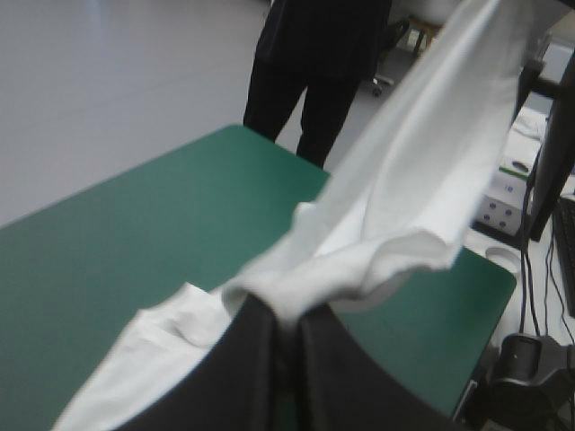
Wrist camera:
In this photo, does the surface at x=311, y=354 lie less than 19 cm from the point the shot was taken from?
yes
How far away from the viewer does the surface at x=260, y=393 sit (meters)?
0.068 m or so.
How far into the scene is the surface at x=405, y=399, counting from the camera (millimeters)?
Around 66 mm.
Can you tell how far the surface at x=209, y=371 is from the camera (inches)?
Around 2.9 in.
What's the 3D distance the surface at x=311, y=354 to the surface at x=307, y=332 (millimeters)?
Best guess: 8 mm.
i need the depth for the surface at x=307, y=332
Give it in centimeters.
Somewhere near 8.8 cm.
